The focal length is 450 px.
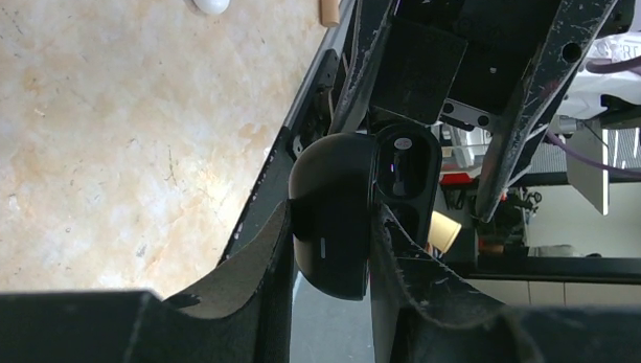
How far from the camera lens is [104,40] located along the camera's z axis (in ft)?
0.997

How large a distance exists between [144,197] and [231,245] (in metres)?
0.112

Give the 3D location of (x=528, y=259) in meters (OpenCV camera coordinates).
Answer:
(2.174, 0.817, 4.687)

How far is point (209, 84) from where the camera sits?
15.87 inches

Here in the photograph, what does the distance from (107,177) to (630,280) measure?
5.092 metres

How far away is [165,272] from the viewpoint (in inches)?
13.74

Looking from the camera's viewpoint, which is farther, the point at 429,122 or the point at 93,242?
the point at 93,242

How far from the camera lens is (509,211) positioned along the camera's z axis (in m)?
5.963

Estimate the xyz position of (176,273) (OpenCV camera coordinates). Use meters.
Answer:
(-0.112, 0.071, 0.360)

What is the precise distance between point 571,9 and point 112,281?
0.307 m

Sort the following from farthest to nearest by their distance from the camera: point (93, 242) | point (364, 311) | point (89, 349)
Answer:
point (364, 311), point (93, 242), point (89, 349)

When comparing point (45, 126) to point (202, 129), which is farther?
point (202, 129)

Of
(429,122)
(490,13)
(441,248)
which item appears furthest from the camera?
(441,248)

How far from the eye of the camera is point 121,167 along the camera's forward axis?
31.5 cm

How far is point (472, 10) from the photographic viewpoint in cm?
21.2

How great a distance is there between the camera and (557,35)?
0.186 metres

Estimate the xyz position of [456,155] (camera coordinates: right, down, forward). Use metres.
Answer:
(0.322, -0.062, 1.060)

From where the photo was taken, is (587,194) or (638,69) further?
(587,194)

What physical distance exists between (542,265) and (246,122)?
190.67 inches

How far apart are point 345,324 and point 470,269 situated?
4.062 metres

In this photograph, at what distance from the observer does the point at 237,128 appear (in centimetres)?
43.8

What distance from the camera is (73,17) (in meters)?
0.284

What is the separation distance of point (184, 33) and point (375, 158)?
11.83 inches
